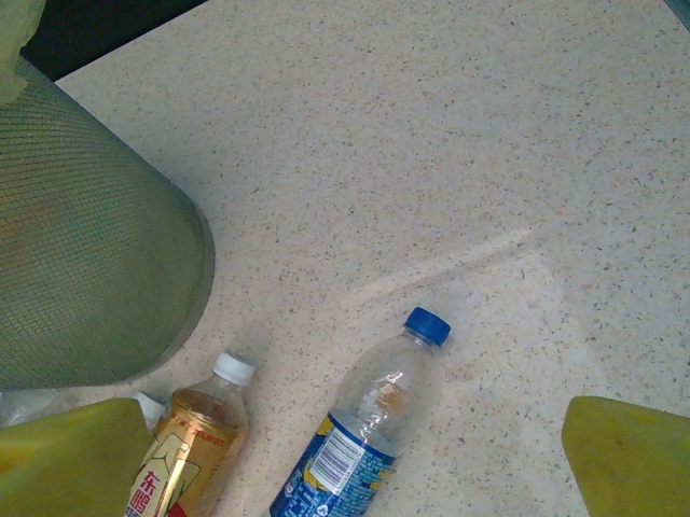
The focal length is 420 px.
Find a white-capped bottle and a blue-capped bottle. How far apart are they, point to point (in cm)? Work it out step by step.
White-capped bottle: pixel (199, 442), depth ≈ 29.4 cm
Blue-capped bottle: pixel (367, 421), depth ≈ 27.2 cm
Offset in the image plane ≈ 11.8 cm
Depth offset = 29.4 − 27.2 = 2.2 cm
Total distance = √(offset in the image plane² + depth offset²) = √(11.8² + 2.2²) = 12.0 cm
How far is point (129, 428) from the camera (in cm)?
8.8
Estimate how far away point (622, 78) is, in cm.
34.6
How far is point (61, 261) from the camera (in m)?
0.242
